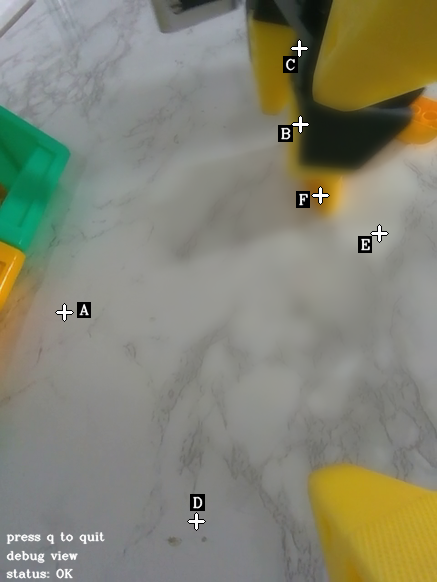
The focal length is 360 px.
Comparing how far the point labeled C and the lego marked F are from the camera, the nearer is the point labeled C.
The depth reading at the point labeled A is 27.5 cm.
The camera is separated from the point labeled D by 19.0 cm.
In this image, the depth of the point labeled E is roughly 26.2 cm.
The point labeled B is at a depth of 16.8 cm.
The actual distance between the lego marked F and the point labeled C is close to 13.0 cm.
